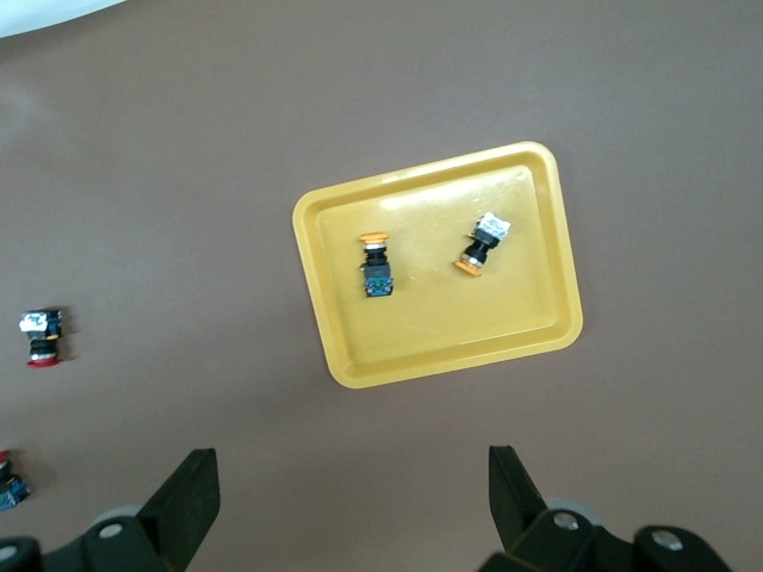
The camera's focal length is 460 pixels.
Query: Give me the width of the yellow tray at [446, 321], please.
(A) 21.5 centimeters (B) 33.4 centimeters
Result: (B)
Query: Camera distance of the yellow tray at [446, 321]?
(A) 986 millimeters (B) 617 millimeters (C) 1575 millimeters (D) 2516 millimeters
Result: (B)
